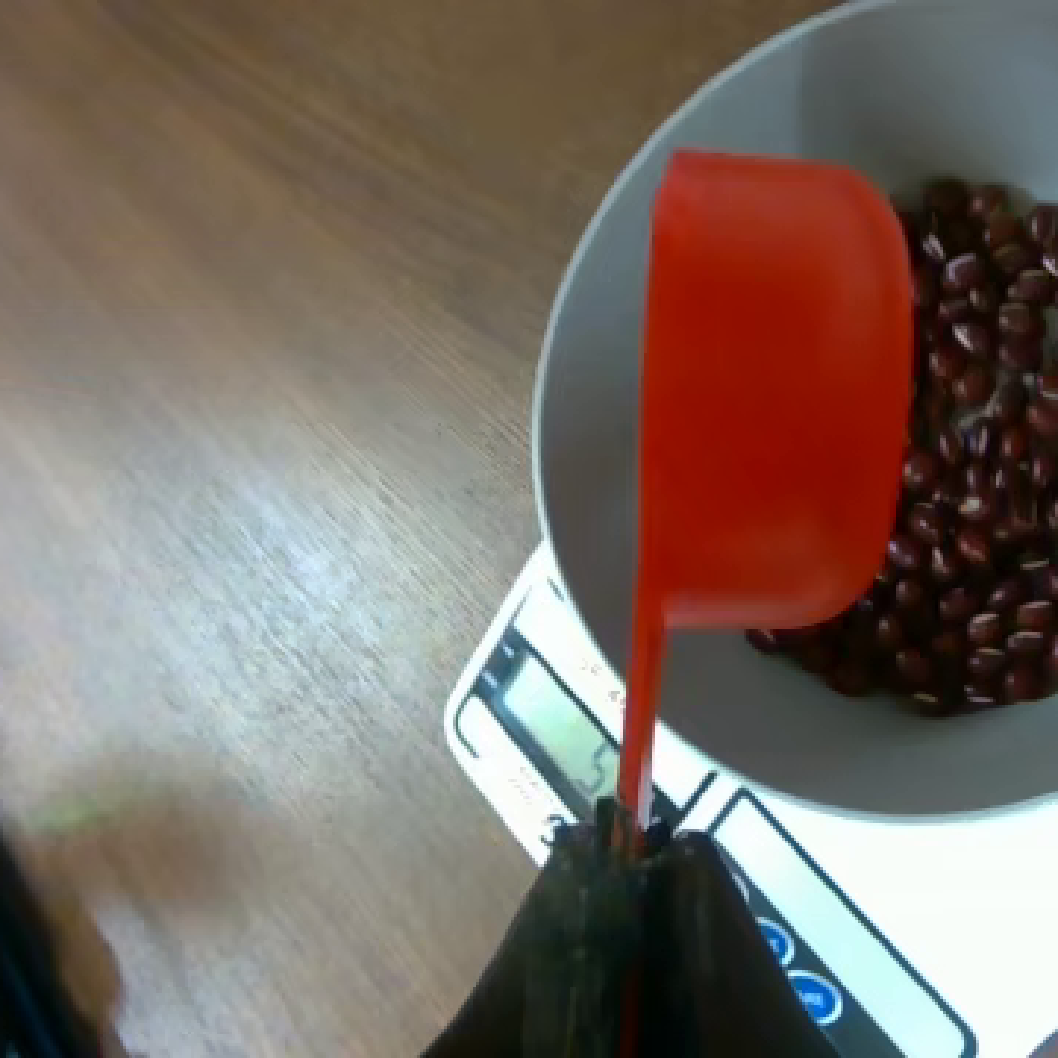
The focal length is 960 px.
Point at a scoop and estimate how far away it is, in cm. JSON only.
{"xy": [774, 333], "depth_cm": 9.8}
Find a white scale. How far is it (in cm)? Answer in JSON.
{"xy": [950, 927], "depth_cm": 18.5}
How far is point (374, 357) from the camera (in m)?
0.314
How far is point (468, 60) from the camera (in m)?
0.304
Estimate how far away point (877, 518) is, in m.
0.101
